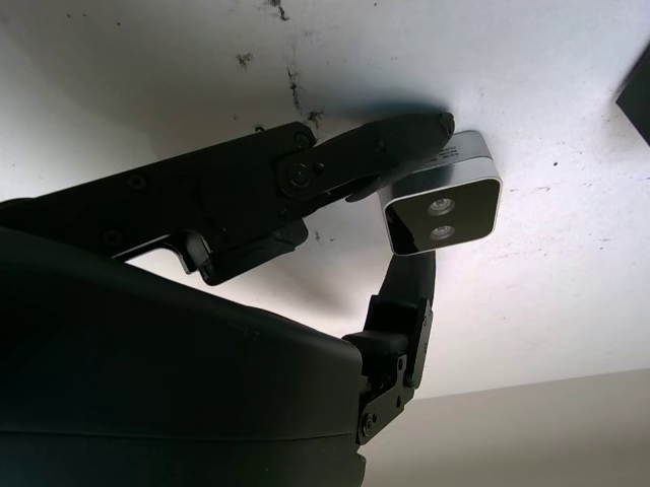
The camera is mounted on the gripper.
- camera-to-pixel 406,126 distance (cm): 11.1
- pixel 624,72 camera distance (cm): 12.9
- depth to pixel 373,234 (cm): 20.0
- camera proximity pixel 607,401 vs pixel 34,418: pixel 34,418
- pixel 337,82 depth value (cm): 12.3
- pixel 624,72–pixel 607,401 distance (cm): 88.5
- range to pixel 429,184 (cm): 13.5
